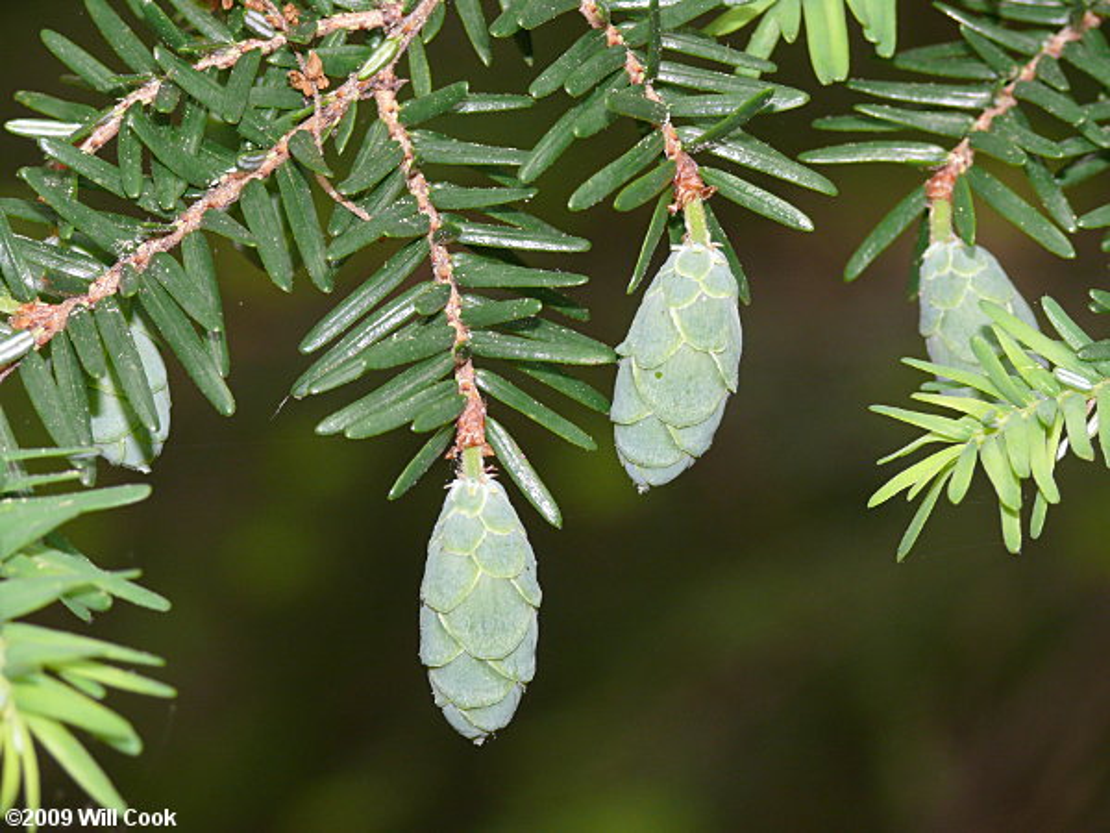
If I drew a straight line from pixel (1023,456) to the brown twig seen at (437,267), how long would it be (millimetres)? 45 millimetres
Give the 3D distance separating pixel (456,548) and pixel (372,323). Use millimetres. 19 millimetres
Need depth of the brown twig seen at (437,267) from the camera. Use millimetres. 137 millimetres
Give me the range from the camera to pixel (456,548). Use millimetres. 131 millimetres
